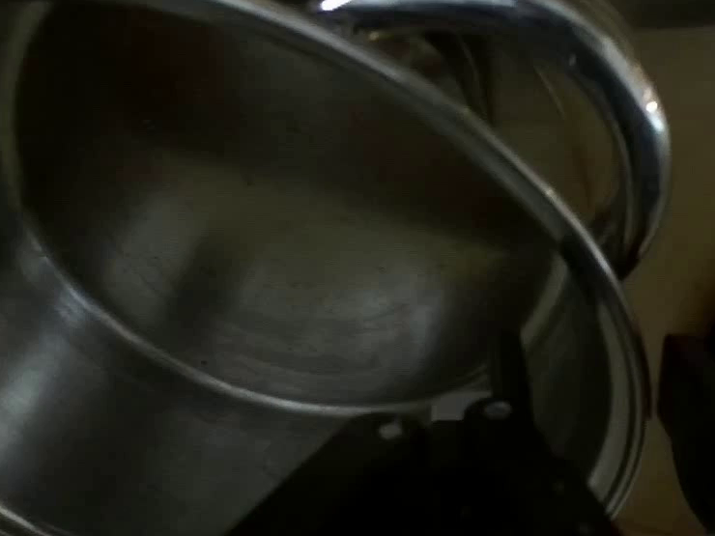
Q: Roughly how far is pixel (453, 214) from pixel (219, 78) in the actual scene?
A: Straight line: 0.08 m.
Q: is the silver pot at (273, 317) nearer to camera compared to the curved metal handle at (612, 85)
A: no
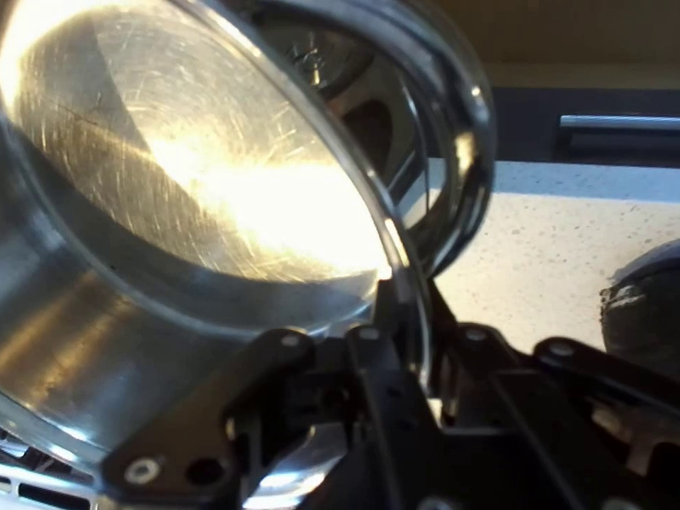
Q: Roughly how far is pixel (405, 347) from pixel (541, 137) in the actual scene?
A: Straight line: 0.30 m.
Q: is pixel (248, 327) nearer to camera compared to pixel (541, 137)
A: yes
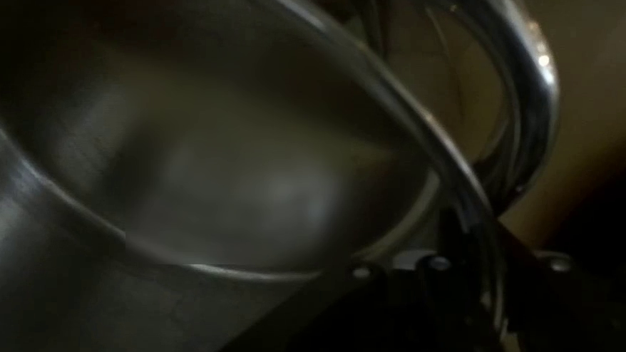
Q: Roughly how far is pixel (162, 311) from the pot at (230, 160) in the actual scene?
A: Straight line: 0.09 m.
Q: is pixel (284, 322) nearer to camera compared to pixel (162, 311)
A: yes
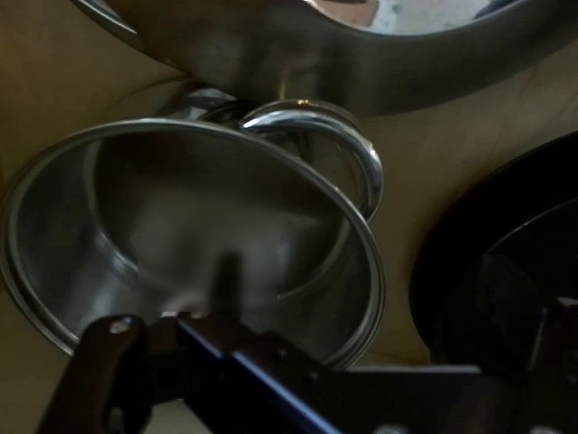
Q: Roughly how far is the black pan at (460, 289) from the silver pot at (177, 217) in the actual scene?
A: Straight line: 0.20 m.
